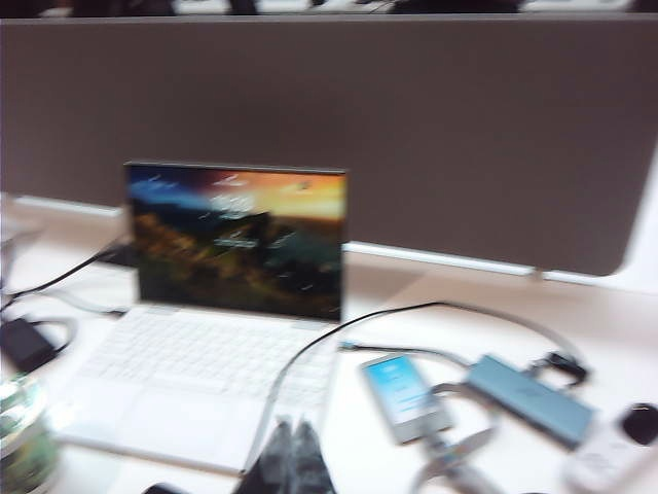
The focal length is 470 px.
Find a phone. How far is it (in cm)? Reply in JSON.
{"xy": [398, 386], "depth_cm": 52.0}
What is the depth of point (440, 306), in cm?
64.1
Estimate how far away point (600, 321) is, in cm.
60.1
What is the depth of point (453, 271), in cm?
70.6
